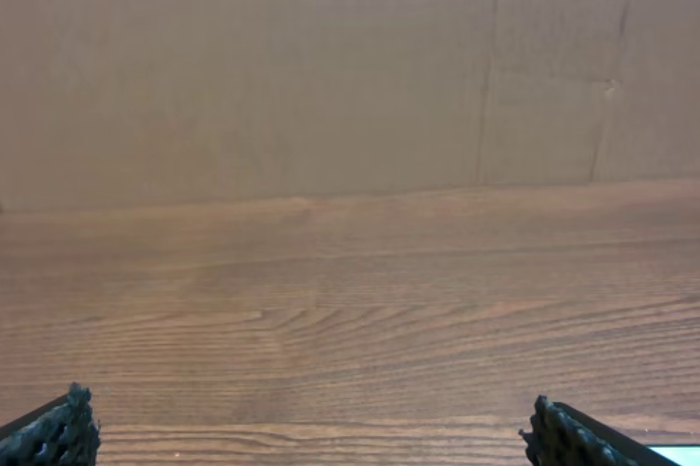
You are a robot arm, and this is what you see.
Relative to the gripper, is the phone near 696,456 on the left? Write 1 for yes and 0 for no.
0

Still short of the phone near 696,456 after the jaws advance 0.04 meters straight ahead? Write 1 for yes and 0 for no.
1

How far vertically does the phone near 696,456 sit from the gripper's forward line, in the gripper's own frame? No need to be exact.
0.09 meters down relative to the gripper axis.

